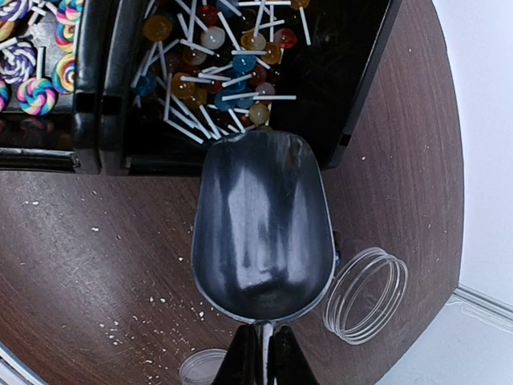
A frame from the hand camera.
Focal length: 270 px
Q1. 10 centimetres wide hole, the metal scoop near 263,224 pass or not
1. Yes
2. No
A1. 1.

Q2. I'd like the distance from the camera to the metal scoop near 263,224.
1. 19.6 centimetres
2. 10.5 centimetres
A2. 2.

